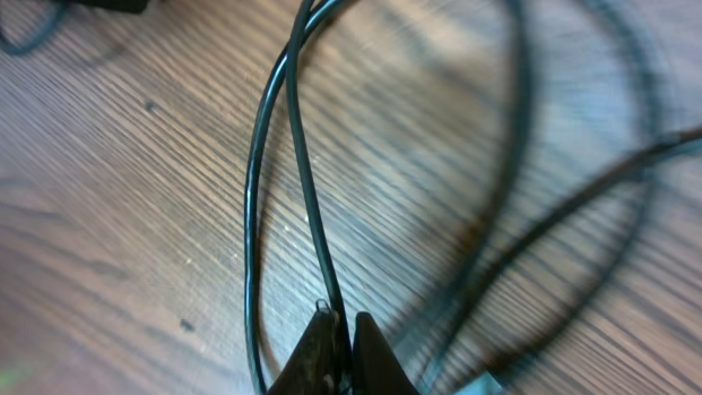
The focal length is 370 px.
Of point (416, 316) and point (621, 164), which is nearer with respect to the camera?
point (621, 164)

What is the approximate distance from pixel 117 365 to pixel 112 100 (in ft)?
0.43

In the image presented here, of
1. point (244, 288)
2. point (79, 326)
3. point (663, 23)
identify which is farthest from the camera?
point (79, 326)

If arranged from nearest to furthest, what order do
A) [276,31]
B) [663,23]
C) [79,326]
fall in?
[663,23] < [276,31] < [79,326]

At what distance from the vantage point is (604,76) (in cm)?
10.5

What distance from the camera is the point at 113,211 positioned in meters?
0.17

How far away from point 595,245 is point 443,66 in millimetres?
73

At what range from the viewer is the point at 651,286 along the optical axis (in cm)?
10.9

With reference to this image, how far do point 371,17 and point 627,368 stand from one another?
0.460 ft

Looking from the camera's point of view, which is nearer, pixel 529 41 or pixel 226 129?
pixel 529 41

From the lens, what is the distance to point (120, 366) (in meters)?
0.18

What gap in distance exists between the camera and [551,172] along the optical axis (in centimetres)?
11.3

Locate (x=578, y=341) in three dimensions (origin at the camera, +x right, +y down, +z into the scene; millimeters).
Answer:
(74, 47, 118)

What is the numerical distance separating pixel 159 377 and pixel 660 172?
21.8cm

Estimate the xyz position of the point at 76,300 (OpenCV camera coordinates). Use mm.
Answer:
(-142, 53, 188)

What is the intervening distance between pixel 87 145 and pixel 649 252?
224mm

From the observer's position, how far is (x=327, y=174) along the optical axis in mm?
135

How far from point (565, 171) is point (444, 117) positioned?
0.04 m

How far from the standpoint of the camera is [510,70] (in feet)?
0.37

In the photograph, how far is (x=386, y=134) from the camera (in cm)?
12.7

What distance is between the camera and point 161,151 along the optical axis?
157 millimetres

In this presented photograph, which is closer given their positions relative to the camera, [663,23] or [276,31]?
[663,23]

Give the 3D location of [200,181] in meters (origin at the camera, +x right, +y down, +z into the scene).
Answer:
(-0.063, -0.007, 0.153)
